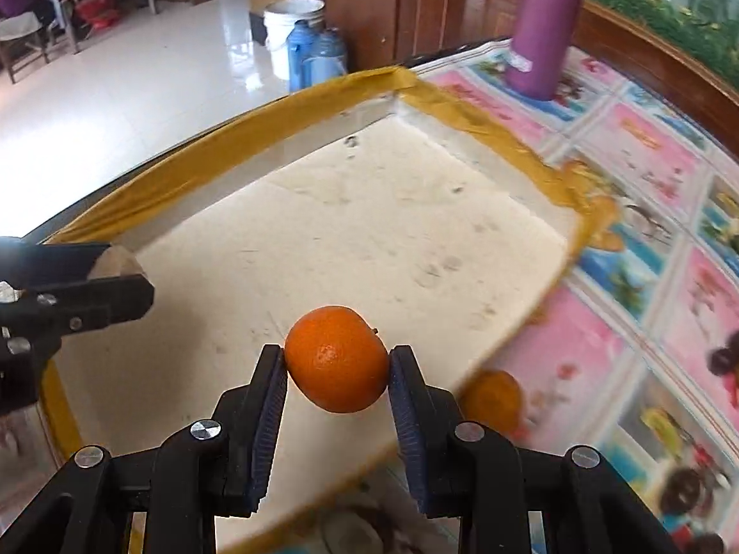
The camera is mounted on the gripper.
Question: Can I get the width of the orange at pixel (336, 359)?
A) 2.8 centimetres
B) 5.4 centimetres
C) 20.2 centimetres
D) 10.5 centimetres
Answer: A

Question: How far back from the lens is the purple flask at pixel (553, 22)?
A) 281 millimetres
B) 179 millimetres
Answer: A

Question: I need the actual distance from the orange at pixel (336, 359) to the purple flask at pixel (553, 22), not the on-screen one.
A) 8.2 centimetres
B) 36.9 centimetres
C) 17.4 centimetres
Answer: B

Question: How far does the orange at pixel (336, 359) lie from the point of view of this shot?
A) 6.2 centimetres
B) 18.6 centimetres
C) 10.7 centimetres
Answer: C

